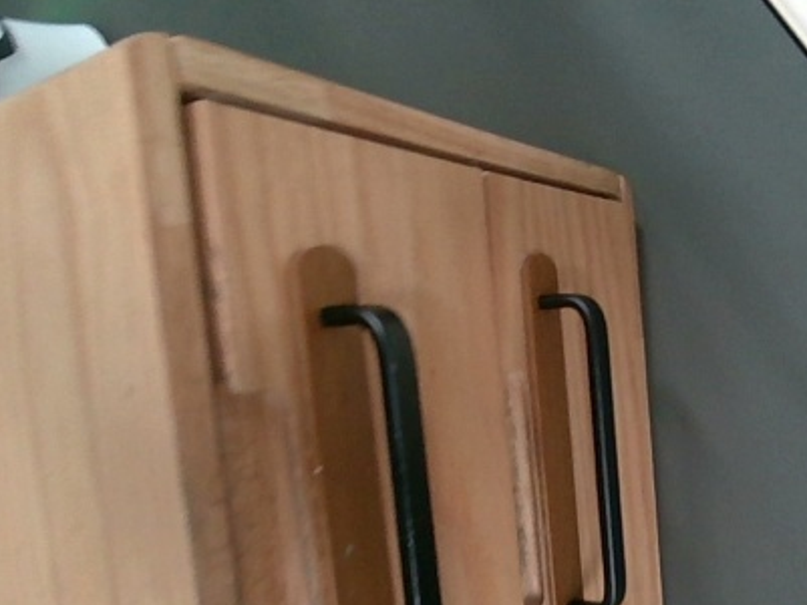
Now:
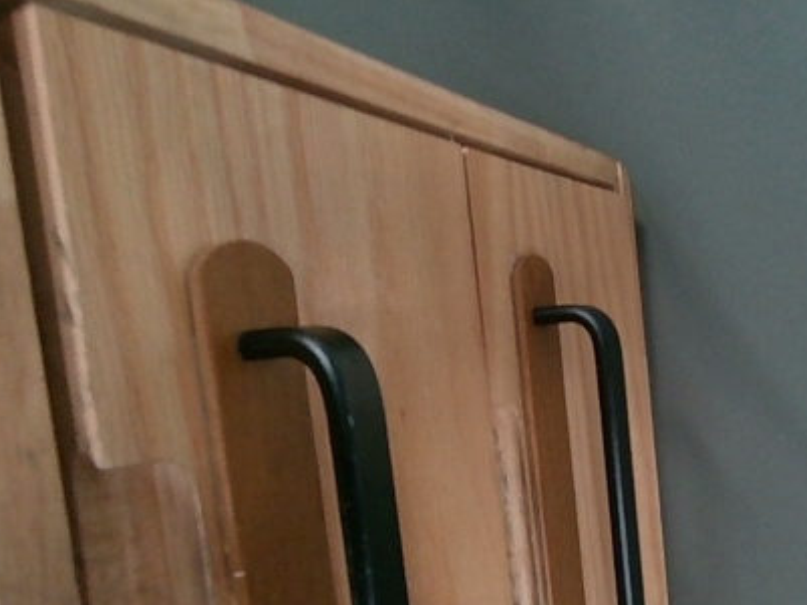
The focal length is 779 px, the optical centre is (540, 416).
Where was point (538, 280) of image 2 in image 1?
[544, 273]
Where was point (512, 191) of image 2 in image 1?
[524, 204]
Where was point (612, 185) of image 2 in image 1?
[615, 195]
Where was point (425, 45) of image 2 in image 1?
[464, 70]
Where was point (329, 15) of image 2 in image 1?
[383, 42]
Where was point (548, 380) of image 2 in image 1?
[550, 354]
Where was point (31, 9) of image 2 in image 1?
[200, 102]
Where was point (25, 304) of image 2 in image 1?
[194, 287]
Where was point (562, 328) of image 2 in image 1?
[563, 312]
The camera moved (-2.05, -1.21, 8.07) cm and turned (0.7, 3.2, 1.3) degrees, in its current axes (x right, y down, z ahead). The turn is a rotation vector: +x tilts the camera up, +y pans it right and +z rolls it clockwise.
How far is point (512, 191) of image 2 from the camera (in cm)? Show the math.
Match in image 1: (524, 204)
Lens distortion: small
Corrected for the turn = (524, 204) rotated by (-0.7, -3.2, -1.3) degrees = (476, 215)
Parallax in x = 476 - 512 = -36 px
Pixels from centre = 476 - 540 = -64 px
Depth = (focal length * move right - pixels from centre * move ahead) / parallax = (779 * (-2.05) - (-64) * 8.07) / (-36) = (-1596.95 - (-516.48)) / (-36) = -1080.47 / (-36) = 30.0 cm
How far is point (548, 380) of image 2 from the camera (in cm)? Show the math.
Match in image 1: (550, 354)
Lens distortion: small
Corrected for the turn = (550, 354) rotated by (-0.7, -3.2, -1.3) degrees = (505, 364)
Parallax in x = 505 - 548 = -43 px
Pixels from centre = 505 - 540 = -35 px
Depth = (focal length * move right - pixels from centre * move ahead) / parallax = (779 * (-2.05) - (-35) * 8.07) / (-43) = (-1596.95 - (-282.45)) / (-43) = -1314.5 / (-43) = 30.6 cm
